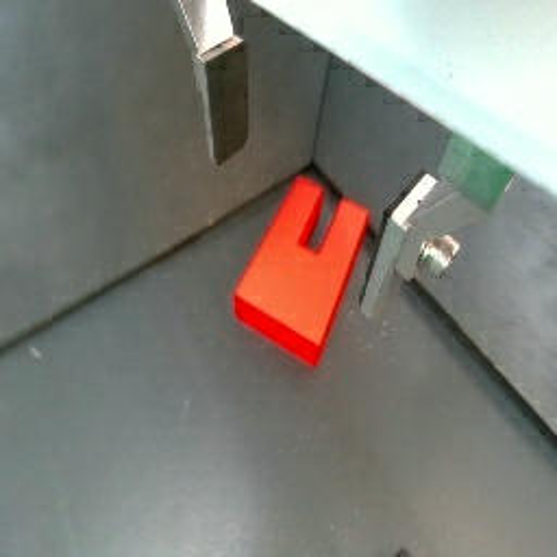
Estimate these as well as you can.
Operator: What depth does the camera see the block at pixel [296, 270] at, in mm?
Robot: I'd say 236 mm.
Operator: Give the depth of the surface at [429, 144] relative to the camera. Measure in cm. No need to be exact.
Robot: Looks like 26 cm.
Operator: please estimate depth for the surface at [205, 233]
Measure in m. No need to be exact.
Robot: Roughly 0.28 m from the viewpoint.
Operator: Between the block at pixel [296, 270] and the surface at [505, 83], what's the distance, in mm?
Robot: Approximately 178 mm.
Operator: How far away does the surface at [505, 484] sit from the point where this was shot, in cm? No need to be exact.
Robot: The surface at [505, 484] sits about 20 cm away.
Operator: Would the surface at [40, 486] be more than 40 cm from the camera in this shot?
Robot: no
